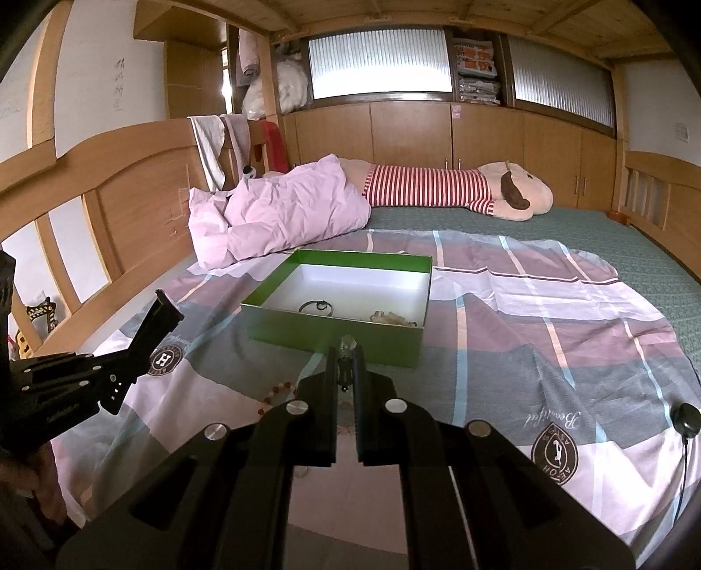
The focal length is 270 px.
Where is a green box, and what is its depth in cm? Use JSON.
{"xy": [361, 283], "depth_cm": 54.1}
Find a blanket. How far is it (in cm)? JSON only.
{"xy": [536, 337], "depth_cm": 35.5}
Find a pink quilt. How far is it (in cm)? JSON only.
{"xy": [310, 204], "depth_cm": 75.5}
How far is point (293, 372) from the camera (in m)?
0.36
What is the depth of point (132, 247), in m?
0.53
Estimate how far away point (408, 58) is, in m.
0.96
